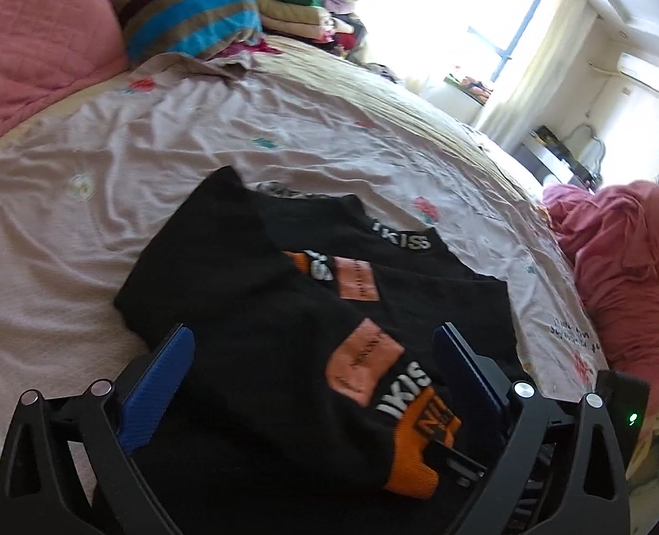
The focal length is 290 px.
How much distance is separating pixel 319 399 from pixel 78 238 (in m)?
0.23

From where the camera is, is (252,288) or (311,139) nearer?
(252,288)

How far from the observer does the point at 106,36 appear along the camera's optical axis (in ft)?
1.03

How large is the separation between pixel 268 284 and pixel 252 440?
0.11 meters

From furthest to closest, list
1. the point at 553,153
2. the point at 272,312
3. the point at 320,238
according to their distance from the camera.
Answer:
the point at 553,153 → the point at 320,238 → the point at 272,312

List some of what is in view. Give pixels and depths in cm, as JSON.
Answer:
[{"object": "bed sheet", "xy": [130, 172], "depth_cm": 25.4}, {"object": "sleeve", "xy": [292, 339], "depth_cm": 19.3}]

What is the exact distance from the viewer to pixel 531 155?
246.3 centimetres

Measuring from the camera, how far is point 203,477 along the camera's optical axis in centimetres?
11.1

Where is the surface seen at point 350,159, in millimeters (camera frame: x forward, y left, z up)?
(480, -37, 185)

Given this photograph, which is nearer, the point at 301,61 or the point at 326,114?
the point at 326,114

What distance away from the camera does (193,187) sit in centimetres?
28.4

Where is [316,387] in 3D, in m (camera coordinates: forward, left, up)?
(0.174, 0.007, -0.076)

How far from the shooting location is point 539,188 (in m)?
1.31

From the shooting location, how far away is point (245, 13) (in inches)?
22.95

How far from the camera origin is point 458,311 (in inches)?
13.07

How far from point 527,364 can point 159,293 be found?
1.421 ft

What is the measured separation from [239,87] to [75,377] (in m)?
0.57

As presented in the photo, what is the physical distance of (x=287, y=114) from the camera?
1.626 feet
